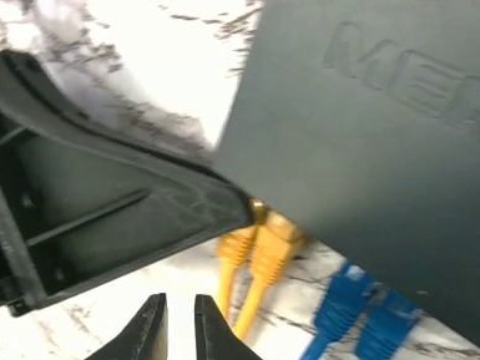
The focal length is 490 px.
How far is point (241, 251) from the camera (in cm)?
17.9
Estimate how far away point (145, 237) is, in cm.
16.2
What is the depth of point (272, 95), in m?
0.14
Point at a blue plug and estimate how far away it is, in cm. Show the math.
Position in the image: (392, 319)
Edges: (362, 331), (394, 352)
Size in the image = √((394 - 362)² + (352 - 331)²) = 38 px
True size ≈ 1.1 cm
Depth = focal length · true size / size in the image = 490 · 1.1 / 38 = 14.2 cm
